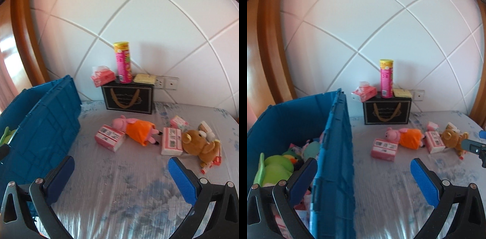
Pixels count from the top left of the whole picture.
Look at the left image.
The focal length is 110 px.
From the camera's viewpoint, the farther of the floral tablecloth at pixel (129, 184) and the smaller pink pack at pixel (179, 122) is the smaller pink pack.
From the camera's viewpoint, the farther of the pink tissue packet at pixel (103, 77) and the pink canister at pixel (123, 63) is the pink tissue packet.
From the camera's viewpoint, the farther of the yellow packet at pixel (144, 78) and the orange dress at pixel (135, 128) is the yellow packet.
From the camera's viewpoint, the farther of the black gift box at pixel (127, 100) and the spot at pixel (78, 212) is the black gift box at pixel (127, 100).
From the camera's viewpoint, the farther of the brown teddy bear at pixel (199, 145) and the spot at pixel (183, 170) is the brown teddy bear at pixel (199, 145).
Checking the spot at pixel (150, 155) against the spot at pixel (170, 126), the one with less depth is the spot at pixel (150, 155).
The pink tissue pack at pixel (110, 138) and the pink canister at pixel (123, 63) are 34.1 cm apart.
